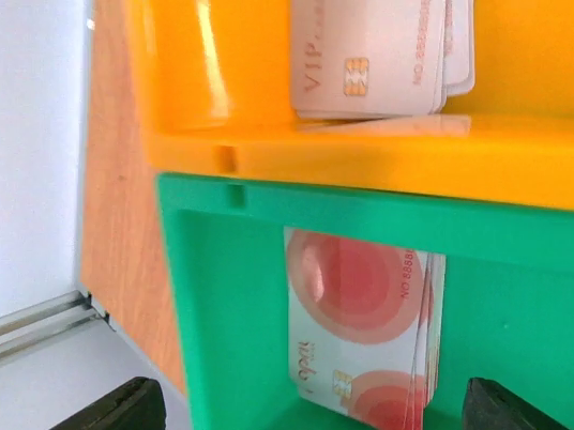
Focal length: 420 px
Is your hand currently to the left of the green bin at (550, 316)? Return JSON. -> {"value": true}
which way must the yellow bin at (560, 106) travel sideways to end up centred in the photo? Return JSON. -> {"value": "left"}
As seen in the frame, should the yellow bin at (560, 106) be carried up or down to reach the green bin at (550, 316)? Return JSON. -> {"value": "down"}
